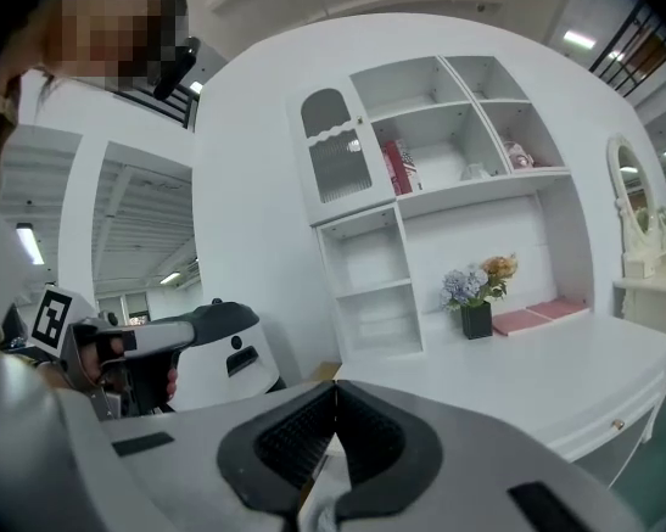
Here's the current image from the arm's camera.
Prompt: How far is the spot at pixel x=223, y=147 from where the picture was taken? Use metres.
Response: 1.198 metres

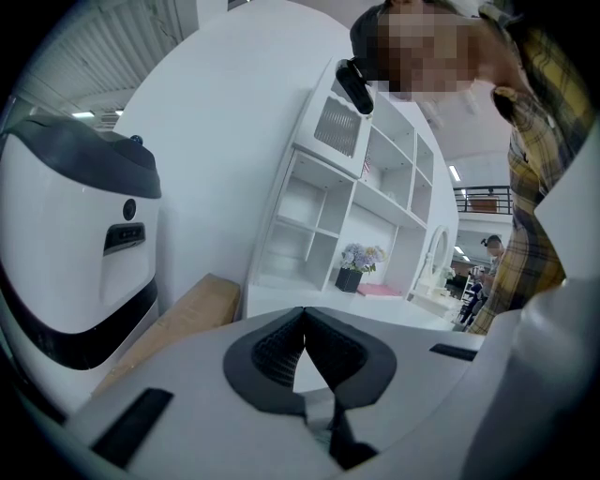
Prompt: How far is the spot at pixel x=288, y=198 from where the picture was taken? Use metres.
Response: 0.691 metres

